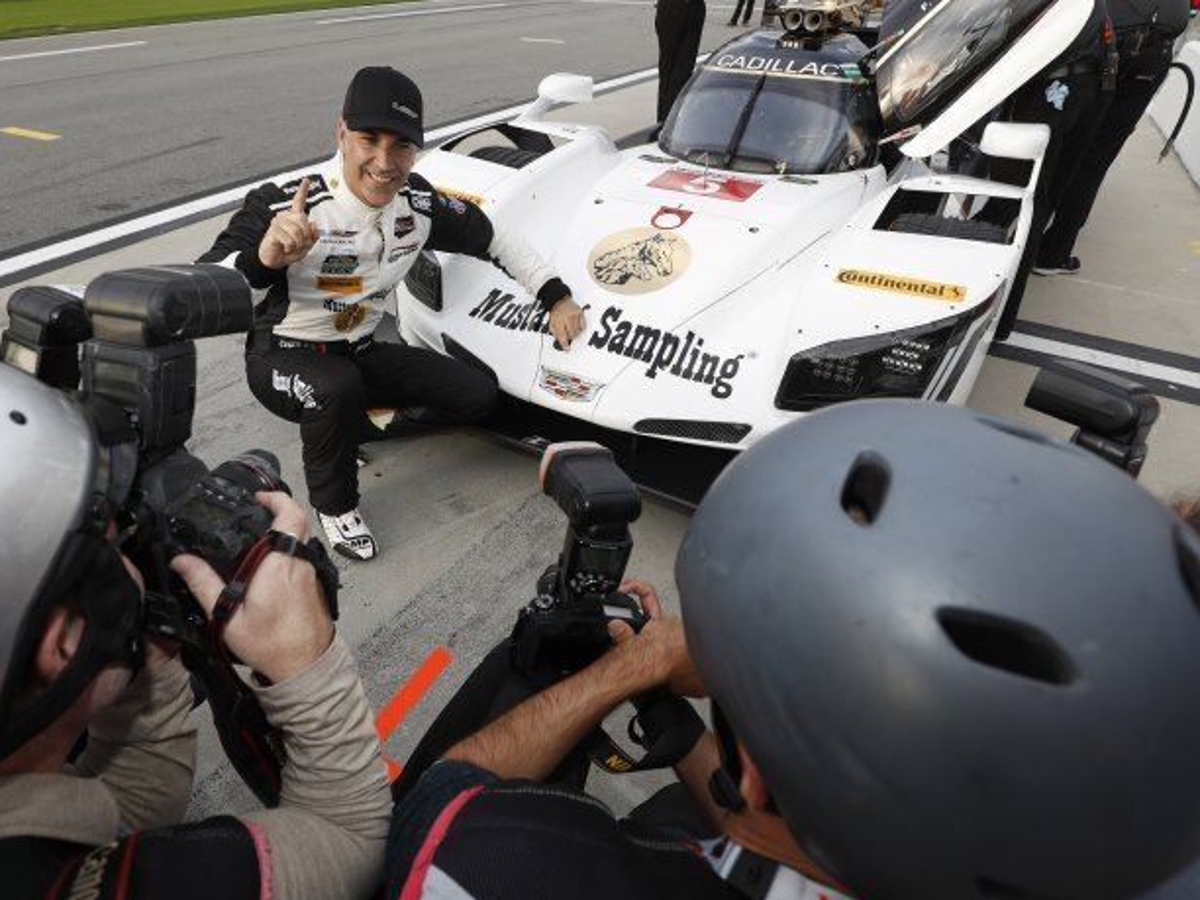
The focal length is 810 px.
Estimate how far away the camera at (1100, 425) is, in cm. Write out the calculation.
Opposite edges: (1035, 374), (1148, 438)
Physical span: about 25.1 cm
Span in the image = sqrt((1148 - 1035)^2 + (438 - 374)^2) = 130 px
Distance from the camera = focal length * physical span / span in the image = 810 * 25.1 / 130 = 156.4 cm
